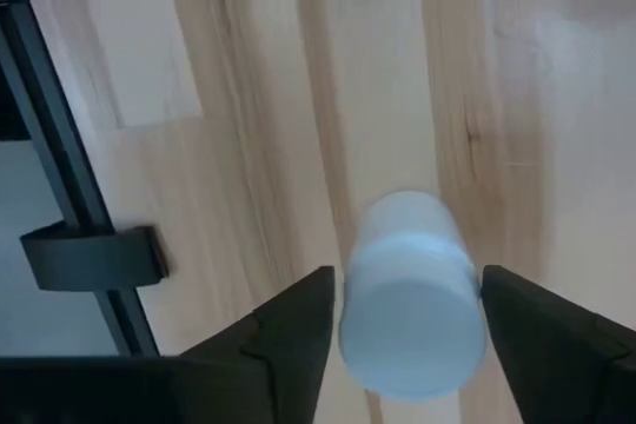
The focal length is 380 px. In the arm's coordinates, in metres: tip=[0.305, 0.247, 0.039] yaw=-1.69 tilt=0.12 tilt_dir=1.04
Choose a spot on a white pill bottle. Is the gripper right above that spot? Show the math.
White pill bottle: pixel (412, 324)
Where the gripper would land: (411, 279)
Error right in the picture ≈ 0.001 m
Error up in the picture ≈ 0.000 m
Picture right, in the arm's axes = (cos(yaw), sin(yaw)) = (cos(-1.69), sin(-1.69)) = (-0.119, -0.993)
Picture up, in the arm's axes = (-sin(yaw), cos(yaw)) = (0.993, -0.119)
Move = error right · picture right + error up · picture up = 0.001 · (-0.119, -0.993) + 0.000 · (0.993, -0.119) = (0.000, -0.001) m
Target = tip + move = (0.305, 0.247) + (0.000, -0.001) = (0.305, 0.246) m
Distance to move = √(0.000² + (-0.001)²) = 0.001 m
Lined up (within 0.02 m)? 0.001 < 0.02, so yes
